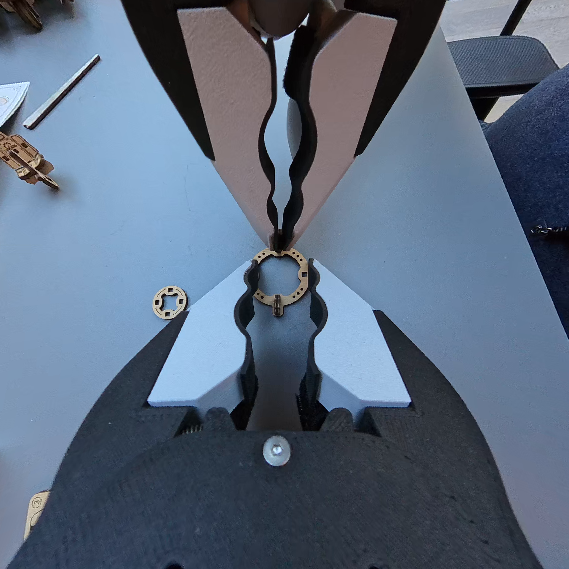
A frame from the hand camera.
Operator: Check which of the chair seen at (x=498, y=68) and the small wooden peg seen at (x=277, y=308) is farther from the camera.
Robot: chair
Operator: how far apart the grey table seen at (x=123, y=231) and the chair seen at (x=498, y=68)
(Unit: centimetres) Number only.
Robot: 50.0
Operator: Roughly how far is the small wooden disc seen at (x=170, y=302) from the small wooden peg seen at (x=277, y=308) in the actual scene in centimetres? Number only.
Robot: 7.1
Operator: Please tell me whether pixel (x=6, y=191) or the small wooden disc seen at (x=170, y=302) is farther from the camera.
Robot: pixel (x=6, y=191)
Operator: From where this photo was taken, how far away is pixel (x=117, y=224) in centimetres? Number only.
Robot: 17.4
